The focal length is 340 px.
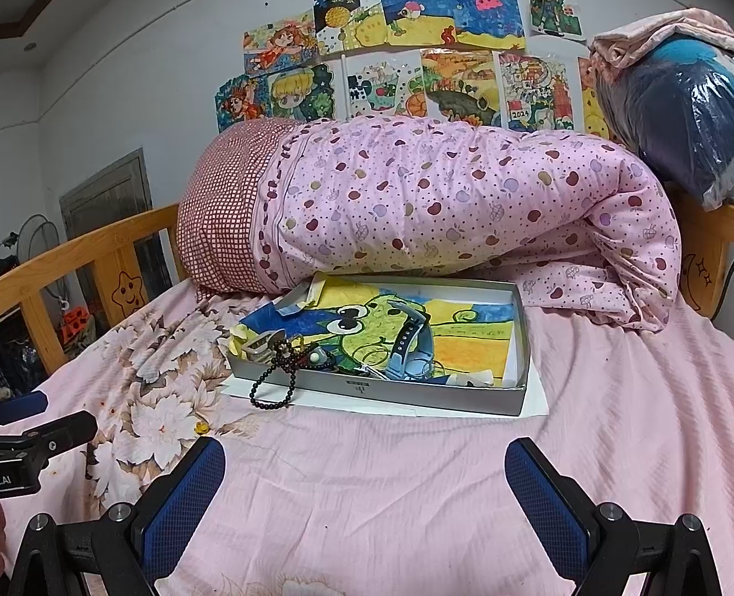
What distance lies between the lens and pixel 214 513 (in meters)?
0.210

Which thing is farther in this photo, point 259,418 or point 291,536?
point 259,418

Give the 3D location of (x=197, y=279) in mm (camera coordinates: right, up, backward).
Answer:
(-339, 46, -617)

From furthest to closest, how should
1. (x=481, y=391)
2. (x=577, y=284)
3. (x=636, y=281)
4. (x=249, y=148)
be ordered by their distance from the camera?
(x=249, y=148) > (x=577, y=284) > (x=636, y=281) > (x=481, y=391)

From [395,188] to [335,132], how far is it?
0.768ft

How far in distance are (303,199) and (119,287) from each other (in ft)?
1.403

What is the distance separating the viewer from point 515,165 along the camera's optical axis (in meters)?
0.395

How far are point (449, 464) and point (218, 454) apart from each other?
20.8 centimetres

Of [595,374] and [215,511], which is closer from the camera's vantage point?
[215,511]

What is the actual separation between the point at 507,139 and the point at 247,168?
47.2 centimetres

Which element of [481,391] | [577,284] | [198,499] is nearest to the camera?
[198,499]

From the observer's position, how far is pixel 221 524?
19.9cm

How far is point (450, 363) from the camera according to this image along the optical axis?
1.236ft

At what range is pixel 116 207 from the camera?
138.8 cm

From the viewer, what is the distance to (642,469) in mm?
175

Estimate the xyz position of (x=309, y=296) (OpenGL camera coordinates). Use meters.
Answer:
(-0.095, 0.004, -0.559)

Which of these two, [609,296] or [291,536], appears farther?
[609,296]

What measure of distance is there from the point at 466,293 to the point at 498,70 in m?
0.965

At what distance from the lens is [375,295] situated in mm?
550

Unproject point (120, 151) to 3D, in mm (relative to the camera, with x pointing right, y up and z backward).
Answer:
(-1242, 808, -1268)

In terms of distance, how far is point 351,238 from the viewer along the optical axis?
0.496 meters

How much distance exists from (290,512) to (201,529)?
0.250 feet

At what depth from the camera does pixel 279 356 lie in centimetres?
37.4
